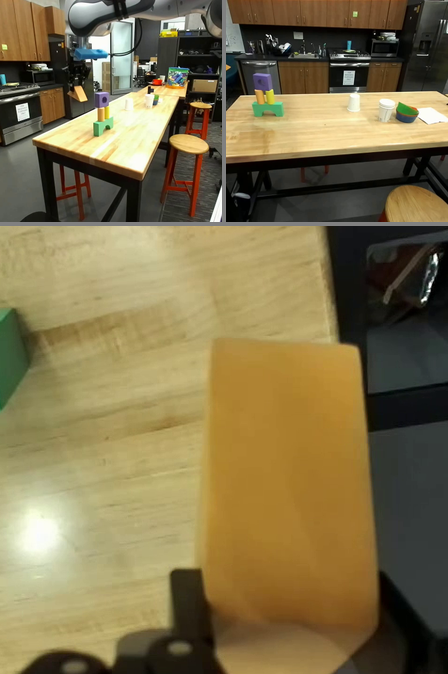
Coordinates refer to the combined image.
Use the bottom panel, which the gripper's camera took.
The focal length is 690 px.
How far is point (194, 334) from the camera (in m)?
0.405
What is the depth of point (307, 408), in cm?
17.4
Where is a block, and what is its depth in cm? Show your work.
Pixel: (289, 474)
Opposite edges: (201, 518), (374, 518)
Size in pixels = 374 − 201 = 173 px
True size ≈ 4.0 cm
Depth = focal length × true size / size in pixels = 690 × 4.0 / 173 = 16.0 cm
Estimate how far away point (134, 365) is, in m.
0.417
